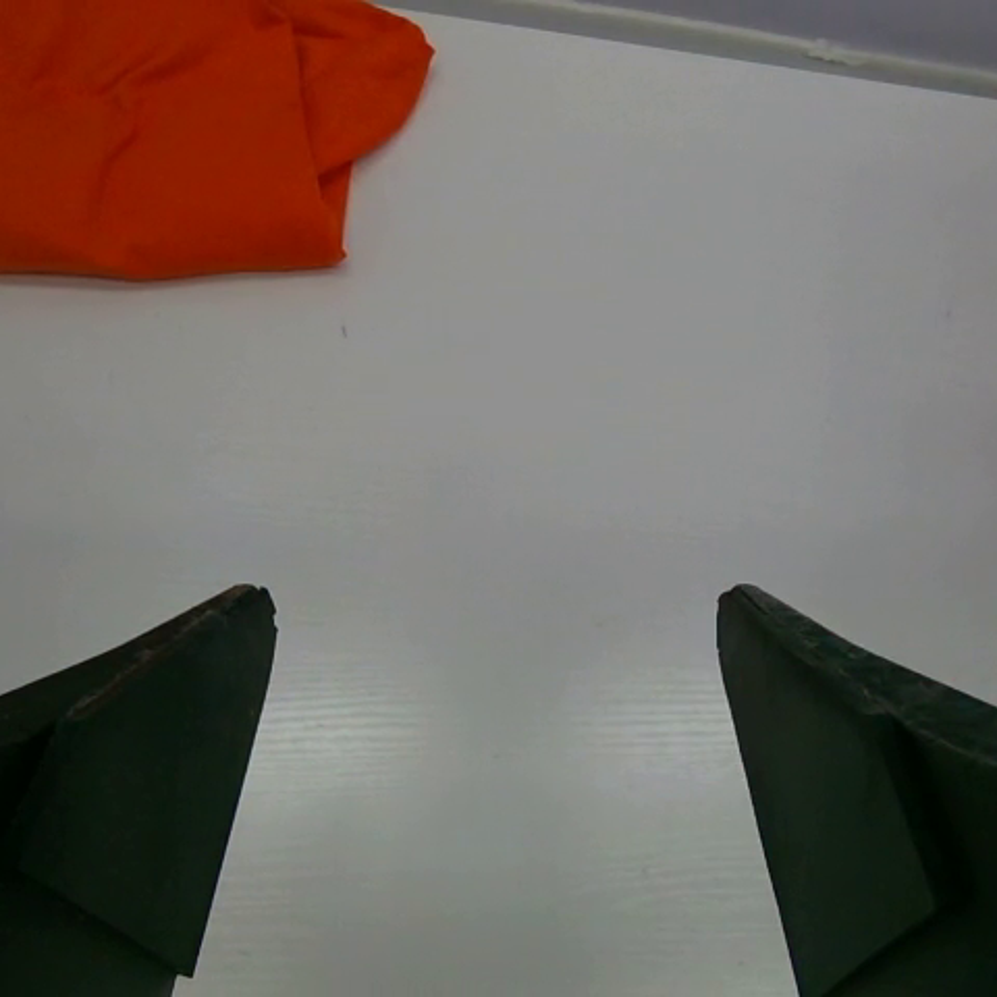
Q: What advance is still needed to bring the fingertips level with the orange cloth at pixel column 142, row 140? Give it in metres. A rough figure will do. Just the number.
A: 0.33
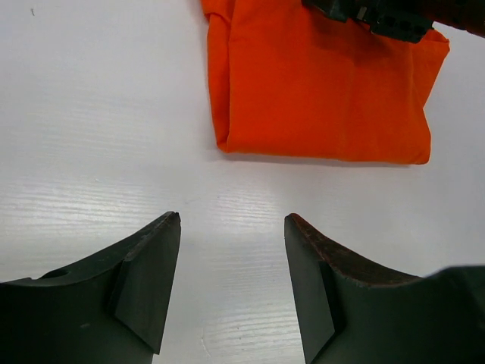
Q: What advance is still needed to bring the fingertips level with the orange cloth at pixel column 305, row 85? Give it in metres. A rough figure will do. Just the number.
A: 0.16
